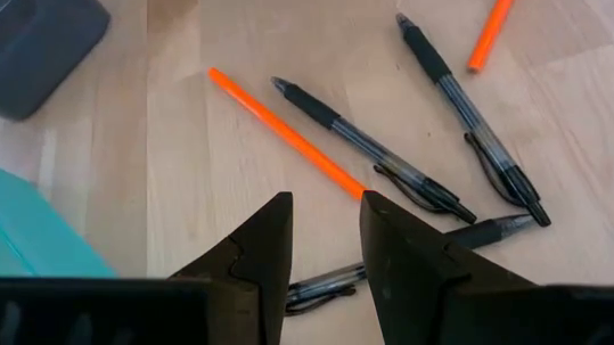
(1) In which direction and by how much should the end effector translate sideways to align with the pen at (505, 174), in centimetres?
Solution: right 9.1 centimetres
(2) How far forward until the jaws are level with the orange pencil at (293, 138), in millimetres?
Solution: approx. 112 millimetres
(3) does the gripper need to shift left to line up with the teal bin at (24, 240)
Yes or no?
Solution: yes
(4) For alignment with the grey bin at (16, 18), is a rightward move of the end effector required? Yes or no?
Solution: no
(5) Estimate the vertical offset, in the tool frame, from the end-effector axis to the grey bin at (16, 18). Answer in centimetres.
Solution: up 5.1 centimetres
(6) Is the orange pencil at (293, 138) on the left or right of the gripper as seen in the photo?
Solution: left
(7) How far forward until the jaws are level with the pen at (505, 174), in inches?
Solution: approx. 2.6 inches
